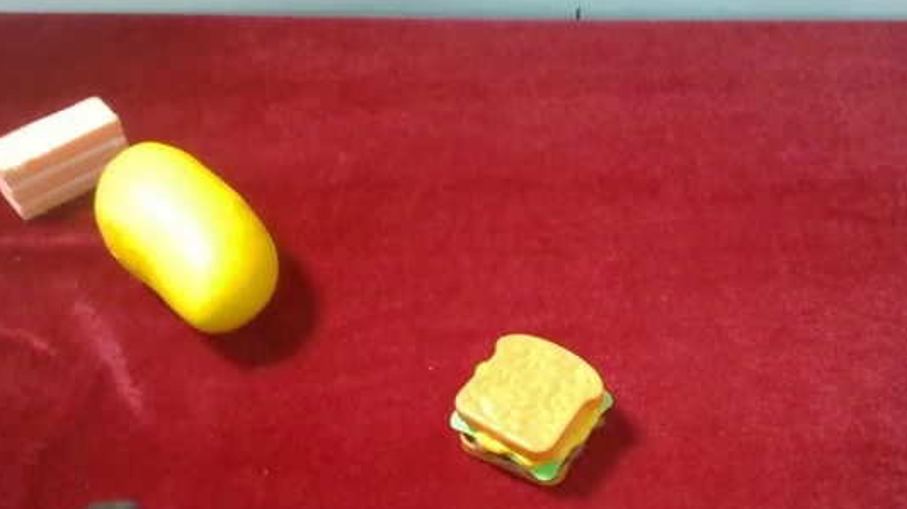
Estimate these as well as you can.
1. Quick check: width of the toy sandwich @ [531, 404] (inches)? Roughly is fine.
2
